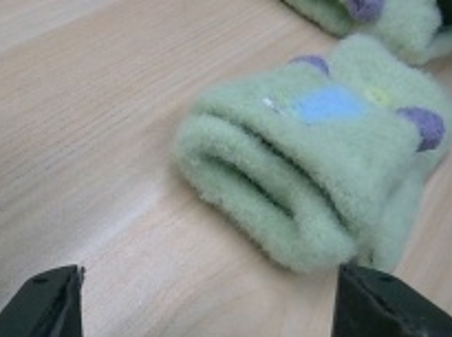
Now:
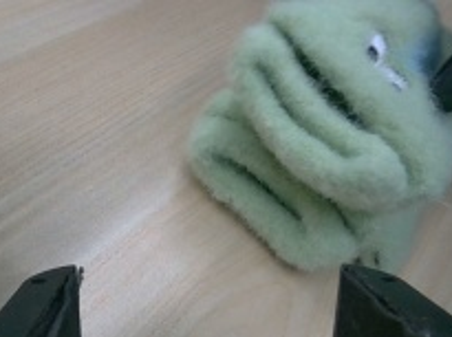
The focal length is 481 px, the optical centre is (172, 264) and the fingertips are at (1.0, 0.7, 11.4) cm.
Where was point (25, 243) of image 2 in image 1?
[5, 250]
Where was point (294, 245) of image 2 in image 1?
[287, 246]
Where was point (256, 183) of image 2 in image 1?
[247, 182]
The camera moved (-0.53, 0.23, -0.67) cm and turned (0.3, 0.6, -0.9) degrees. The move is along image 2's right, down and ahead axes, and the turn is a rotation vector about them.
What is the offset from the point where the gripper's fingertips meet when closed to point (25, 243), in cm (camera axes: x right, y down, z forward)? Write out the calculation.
Match in image 1: (5, 250)
Lens distortion: small
With the camera's turn undone = (5, 250) rotated by (-0.3, -0.6, 0.9) degrees = (0, 250)
Shift in x = 0 − 25 = -25 px
Pixels from centre = 0 − 172 = -172 px
Depth = (focal length × move right − pixels from centre × move ahead) ÷ shift = (481 × (-0.53) − (-172) × (-0.67)) ÷ (-25) = (-254.93 − 115.24) ÷ (-25) = -370.17 ÷ (-25) = 14.8 cm
Right of the camera = (x − centre x) × depth ÷ focal length = (25 − 172) × 14.8 ÷ 481 = -4.5 cm
Down from the camera = (y − centre y) × depth ÷ focal length = (243 − 264) × 14.8 ÷ 481 = -0.6 cm
Offset = (right, down, depth) − fingertips = (-4.5, -0.6, 14.8) − (1.0, 0.7, 11.4) = (-5.5, -1.3, 3.4) cm
Between the fingers? no
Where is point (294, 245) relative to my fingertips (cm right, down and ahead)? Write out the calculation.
Match in image 1: (287, 246)
Lens distortion: small
With the camera's turn undone = (287, 246) rotated by (-0.3, -0.6, 0.9) degrees = (282, 250)
Shift in x = 282 − 294 = -12 px
Pixels from centre = 282 − 172 = 110 px
Depth = (focal length × move right − pixels from centre × move ahead) ÷ shift = (481 × (-0.53) − 110 × (-0.67)) ÷ (-12) = (-254.93 − (-73.7)) ÷ (-12) = -181.23 ÷ (-12) = 15.1 cm
Right of the camera = (x − centre x) × depth ÷ focal length = (294 − 172) × 15.1 ÷ 481 = 3.8 cm
Down from the camera = (y − centre y) × depth ÷ focal length = (245 − 264) × 15.1 ÷ 481 = -0.6 cm
Offset = (right, down, depth) − fingertips = (3.8, -0.6, 15.1) − (1.0, 0.7, 11.4) = (2.8, -1.3, 3.7) cm
Between the fingers? no
